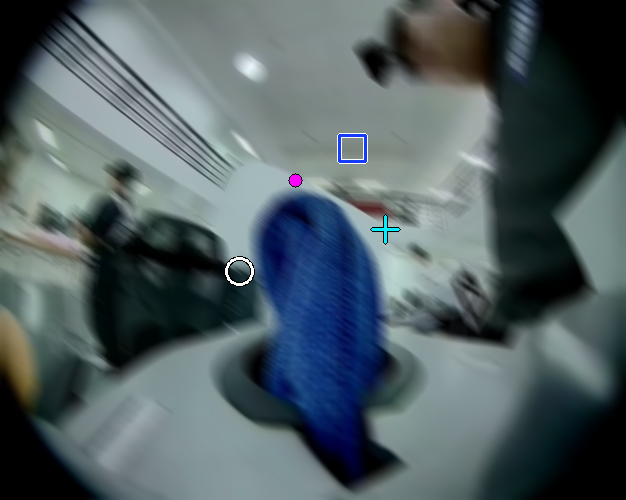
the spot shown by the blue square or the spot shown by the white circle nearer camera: the spot shown by the white circle
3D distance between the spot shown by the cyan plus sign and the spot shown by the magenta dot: 186 centimeters
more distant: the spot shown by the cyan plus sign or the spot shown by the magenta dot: the spot shown by the magenta dot
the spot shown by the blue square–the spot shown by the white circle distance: 520 centimeters
